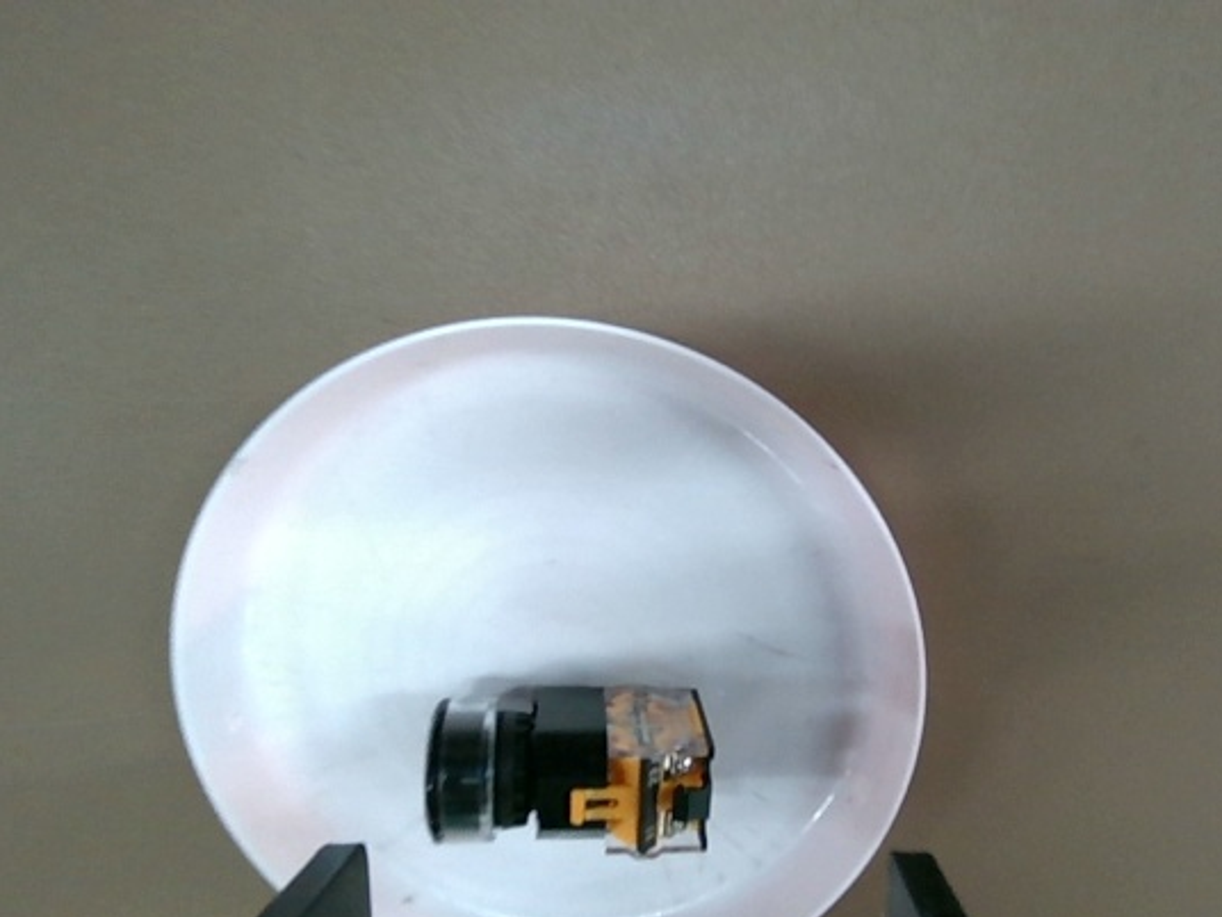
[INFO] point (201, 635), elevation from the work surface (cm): 1.7
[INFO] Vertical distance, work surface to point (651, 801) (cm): 3.7
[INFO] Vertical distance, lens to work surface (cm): 21.8
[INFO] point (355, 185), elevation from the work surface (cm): 0.0
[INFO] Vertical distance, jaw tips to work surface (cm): 7.7
